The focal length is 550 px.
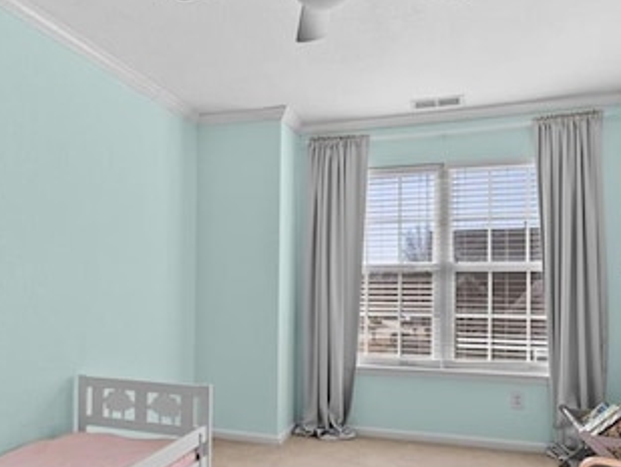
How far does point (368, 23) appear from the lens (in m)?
2.92

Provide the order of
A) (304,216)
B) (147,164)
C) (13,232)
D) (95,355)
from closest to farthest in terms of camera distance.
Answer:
(13,232)
(95,355)
(147,164)
(304,216)

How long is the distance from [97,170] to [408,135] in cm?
243

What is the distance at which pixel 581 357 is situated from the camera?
12.5ft

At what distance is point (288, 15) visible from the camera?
2810 mm

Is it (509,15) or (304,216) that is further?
(304,216)

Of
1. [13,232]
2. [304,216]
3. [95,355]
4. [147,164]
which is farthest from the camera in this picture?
[304,216]

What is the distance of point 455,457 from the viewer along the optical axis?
376 cm

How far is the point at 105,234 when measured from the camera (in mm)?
3191

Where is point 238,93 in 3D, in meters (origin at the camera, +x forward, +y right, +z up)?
(3.93, -0.52, 0.96)

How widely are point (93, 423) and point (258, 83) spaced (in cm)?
237

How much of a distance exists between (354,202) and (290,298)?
3.03ft

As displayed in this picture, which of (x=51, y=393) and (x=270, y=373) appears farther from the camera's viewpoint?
(x=270, y=373)

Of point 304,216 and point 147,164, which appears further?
point 304,216

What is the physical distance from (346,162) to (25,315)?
2.71 m

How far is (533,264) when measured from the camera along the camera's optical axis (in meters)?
4.18

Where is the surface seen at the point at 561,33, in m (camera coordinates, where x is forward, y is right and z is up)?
(3.09, 1.31, 1.03)

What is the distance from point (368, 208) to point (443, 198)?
59 cm

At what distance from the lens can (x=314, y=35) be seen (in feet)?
7.70

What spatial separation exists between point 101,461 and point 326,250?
98.4 inches

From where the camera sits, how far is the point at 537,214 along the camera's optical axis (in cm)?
420

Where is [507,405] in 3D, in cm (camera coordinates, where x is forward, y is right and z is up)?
(401, 144, -129)

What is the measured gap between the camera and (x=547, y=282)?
157 inches
